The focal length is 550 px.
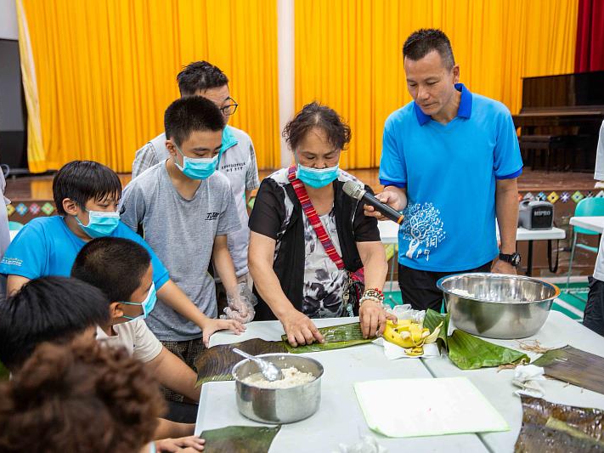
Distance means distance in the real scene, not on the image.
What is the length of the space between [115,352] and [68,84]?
22.7 feet

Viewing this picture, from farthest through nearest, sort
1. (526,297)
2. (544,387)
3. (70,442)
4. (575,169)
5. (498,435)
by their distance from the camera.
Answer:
(575,169)
(526,297)
(544,387)
(498,435)
(70,442)

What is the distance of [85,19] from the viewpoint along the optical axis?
670cm

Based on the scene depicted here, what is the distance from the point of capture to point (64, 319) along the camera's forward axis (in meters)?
1.11

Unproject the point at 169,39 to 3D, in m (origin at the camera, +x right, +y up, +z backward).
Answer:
(-1.67, 2.36, -6.95)

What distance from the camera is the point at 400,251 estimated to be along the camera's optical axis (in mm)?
2224

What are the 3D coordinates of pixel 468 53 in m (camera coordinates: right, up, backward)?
(2.33, 2.43, -7.65)

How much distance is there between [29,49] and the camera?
21.6 ft

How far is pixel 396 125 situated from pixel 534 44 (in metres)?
6.77

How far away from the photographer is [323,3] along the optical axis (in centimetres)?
717

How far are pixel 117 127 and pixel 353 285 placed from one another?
594 centimetres

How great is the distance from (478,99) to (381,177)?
1.54ft

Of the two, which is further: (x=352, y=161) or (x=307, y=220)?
(x=352, y=161)

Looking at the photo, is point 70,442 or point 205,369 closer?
point 70,442

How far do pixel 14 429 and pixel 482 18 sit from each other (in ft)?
26.5

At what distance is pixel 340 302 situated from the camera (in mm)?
1893

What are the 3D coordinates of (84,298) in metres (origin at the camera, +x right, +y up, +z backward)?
(-0.45, -0.15, -1.15)

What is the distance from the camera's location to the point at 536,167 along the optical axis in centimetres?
745

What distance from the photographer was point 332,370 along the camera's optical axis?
1.42m

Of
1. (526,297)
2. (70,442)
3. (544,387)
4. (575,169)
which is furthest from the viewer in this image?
(575,169)

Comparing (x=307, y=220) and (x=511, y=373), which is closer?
(x=511, y=373)

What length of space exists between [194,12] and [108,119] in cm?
175

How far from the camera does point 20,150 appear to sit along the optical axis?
6.82 meters
